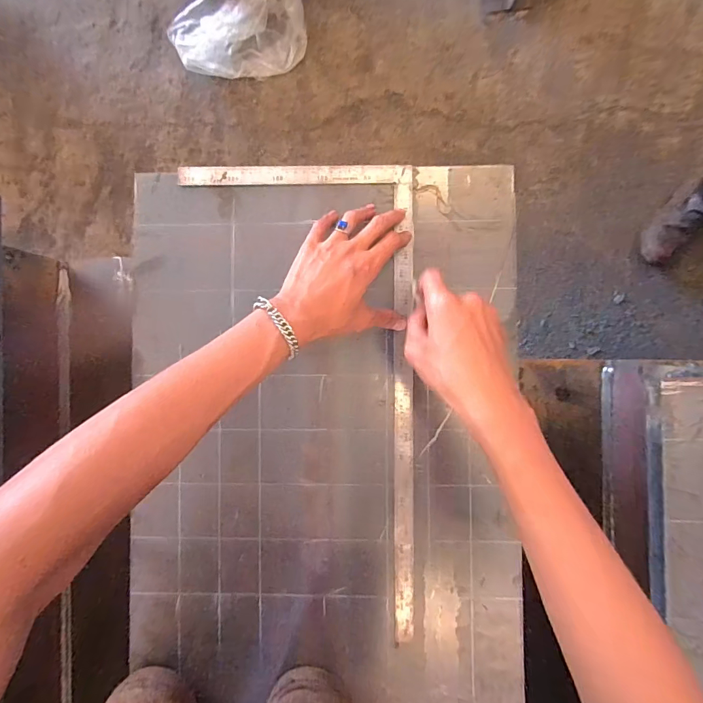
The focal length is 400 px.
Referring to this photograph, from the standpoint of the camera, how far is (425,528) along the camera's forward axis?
456mm

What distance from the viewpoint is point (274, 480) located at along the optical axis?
0.444 meters

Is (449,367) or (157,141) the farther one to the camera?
(157,141)

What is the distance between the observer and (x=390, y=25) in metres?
1.166

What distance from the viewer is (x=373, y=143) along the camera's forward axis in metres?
1.201

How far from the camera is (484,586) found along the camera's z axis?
1.509ft

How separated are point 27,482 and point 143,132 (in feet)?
4.474

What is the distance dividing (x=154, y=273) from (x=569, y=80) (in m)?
1.367

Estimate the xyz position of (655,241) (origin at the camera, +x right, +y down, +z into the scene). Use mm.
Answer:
(839, -313, 1195)

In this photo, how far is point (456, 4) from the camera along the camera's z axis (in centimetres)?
117.3

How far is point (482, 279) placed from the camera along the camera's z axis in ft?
1.467

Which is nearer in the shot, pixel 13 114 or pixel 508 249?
pixel 508 249

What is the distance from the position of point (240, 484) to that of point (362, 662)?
23.2cm

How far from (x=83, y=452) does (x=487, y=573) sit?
422 mm

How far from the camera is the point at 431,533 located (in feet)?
1.496

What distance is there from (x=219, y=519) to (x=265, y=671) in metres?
0.170

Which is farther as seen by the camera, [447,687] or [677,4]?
[677,4]

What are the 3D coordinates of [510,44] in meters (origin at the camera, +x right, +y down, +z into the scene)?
(0.466, -0.920, 1.197)

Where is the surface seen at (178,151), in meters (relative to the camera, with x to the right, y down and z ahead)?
(-0.563, -0.648, 1.200)

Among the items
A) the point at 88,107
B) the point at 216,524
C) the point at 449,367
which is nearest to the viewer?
the point at 449,367

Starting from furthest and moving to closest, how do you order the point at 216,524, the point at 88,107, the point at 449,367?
the point at 88,107 → the point at 216,524 → the point at 449,367

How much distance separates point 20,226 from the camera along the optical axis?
46.05 inches

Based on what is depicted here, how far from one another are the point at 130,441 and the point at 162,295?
0.806ft
